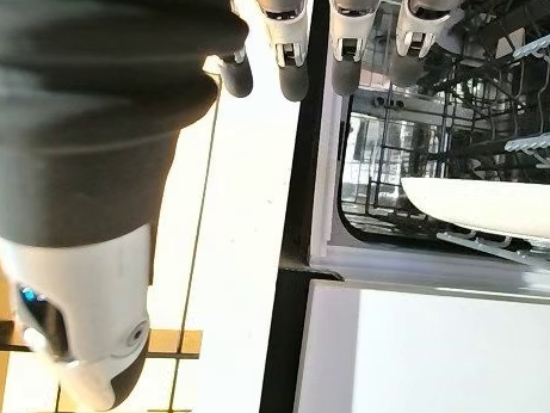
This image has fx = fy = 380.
what depth is pixel <315, 404> at
(Unit: metres) Answer in JSON.
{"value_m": 0.235}
How much extra depth does pixel <396, 74> have over pixel <135, 260> in metres? Answer in JSON.
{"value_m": 0.086}
State how much farther from the camera pixel <320, 272> is than pixel <116, 273>. (Unit: metres) Answer in JSON.
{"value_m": 0.194}
distance camera pixel <532, 344>
(Unit: metres) Answer in JSON.
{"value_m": 0.268}
Give me the range from the camera to pixel <443, 340>. (Unit: metres) Answer in JSON.
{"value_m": 0.253}
how far between pixel <320, 272> and pixel <116, 273>
(Unit: metres) Answer in JSON.
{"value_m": 0.206}
